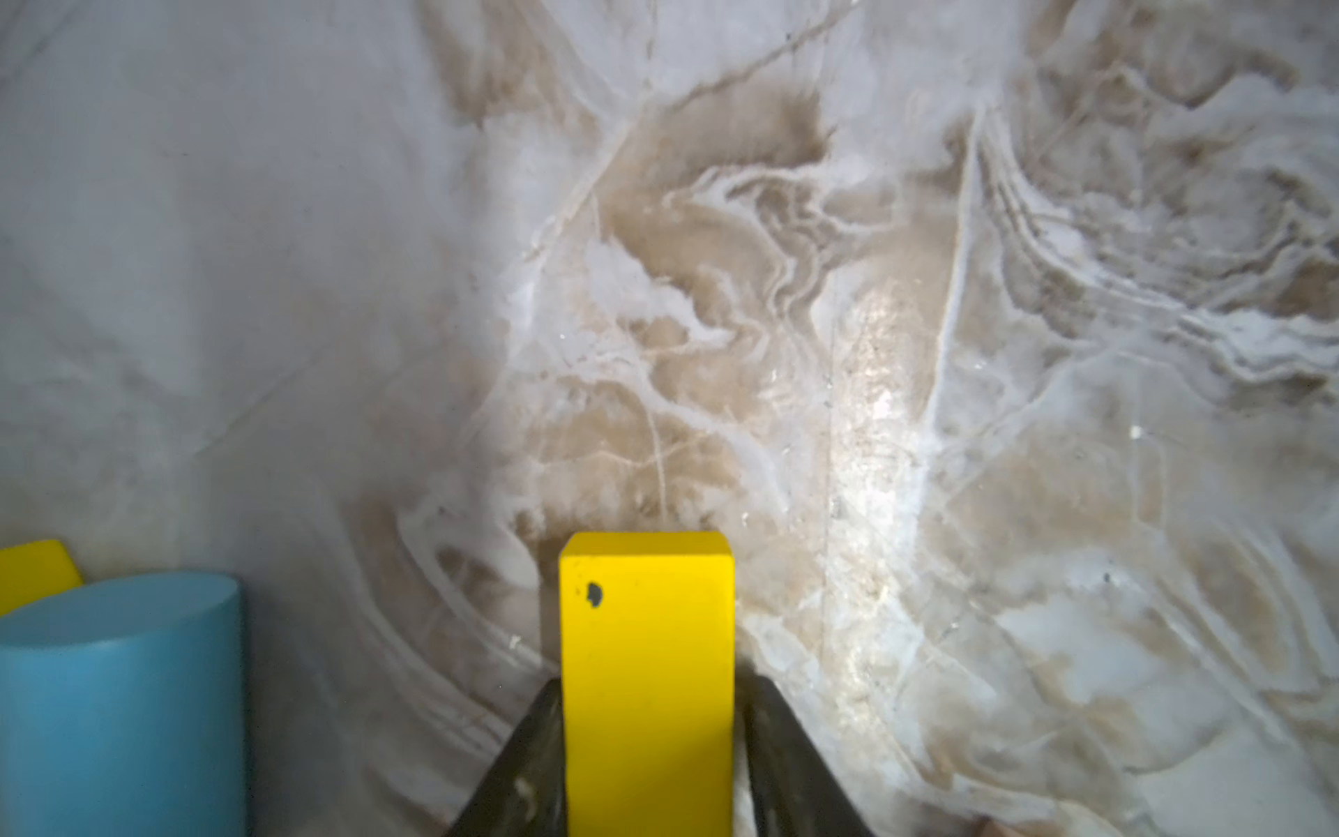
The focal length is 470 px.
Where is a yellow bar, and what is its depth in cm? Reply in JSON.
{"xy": [644, 588], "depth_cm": 7.9}
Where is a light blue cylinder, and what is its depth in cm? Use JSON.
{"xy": [123, 719], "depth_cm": 7.0}
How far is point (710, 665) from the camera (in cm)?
8.0
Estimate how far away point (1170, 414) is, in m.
0.09
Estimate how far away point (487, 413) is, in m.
0.09
